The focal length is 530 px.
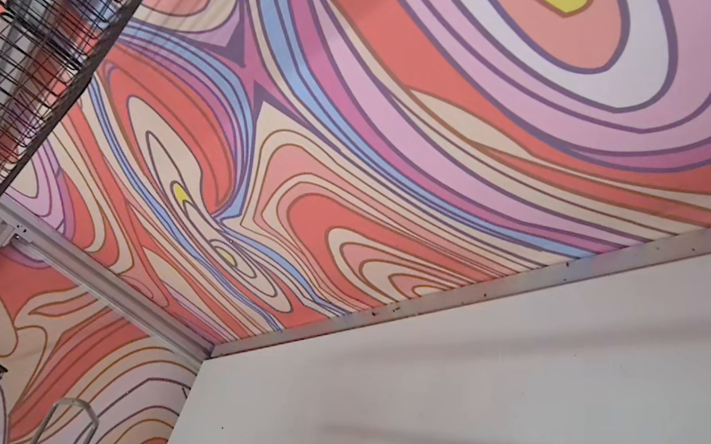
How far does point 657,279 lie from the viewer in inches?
16.17

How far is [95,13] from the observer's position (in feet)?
1.392

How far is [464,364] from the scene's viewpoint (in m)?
0.485

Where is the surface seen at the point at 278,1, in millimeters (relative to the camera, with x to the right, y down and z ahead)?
(-61, -158, 395)

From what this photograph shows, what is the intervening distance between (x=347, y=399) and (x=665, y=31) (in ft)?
1.327

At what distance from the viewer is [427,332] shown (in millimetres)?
542

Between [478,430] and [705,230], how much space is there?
213 millimetres

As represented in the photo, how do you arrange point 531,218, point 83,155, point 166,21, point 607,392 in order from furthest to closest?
point 83,155
point 531,218
point 166,21
point 607,392

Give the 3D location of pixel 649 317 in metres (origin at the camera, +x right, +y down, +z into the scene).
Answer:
(0.194, 0.059, 0.399)

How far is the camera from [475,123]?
0.425 m

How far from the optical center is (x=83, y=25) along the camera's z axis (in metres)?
0.430

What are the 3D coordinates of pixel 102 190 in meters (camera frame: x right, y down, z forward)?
(-0.339, -0.039, 0.665)

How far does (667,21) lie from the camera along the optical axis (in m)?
0.335

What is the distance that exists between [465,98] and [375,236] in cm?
19.1

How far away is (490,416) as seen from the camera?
0.437m

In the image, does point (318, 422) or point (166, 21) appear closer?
point (166, 21)

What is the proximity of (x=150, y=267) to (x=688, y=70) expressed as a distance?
0.682 m

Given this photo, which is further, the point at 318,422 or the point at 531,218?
the point at 318,422

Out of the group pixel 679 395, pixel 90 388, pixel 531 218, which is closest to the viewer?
pixel 679 395

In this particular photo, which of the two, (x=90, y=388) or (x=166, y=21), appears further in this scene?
(x=90, y=388)

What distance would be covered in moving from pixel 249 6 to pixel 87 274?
57.7 centimetres

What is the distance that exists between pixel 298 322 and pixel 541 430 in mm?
401

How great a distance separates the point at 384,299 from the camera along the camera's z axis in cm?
63.6
